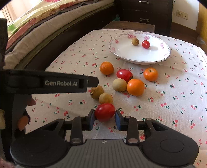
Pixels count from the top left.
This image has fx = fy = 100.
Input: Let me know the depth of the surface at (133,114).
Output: around 17.3 centimetres
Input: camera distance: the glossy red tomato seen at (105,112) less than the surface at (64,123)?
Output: no
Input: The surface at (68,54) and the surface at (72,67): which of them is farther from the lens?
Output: the surface at (68,54)
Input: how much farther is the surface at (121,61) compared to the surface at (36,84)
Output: around 19.7 centimetres
